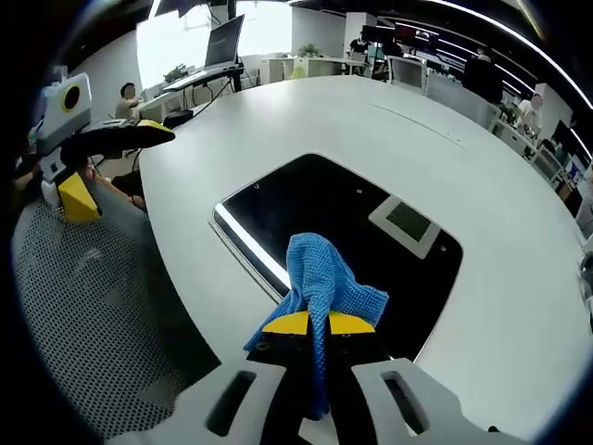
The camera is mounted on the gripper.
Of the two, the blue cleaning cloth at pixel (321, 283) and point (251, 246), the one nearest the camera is the blue cleaning cloth at pixel (321, 283).
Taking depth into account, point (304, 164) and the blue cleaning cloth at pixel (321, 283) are 16.8 cm apart.
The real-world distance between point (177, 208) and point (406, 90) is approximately 113.1 cm.
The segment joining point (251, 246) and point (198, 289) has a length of 6.1 cm.
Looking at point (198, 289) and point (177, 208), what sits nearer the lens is point (198, 289).
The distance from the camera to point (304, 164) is 23.9 cm.
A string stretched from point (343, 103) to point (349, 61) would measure 377.3 cm.
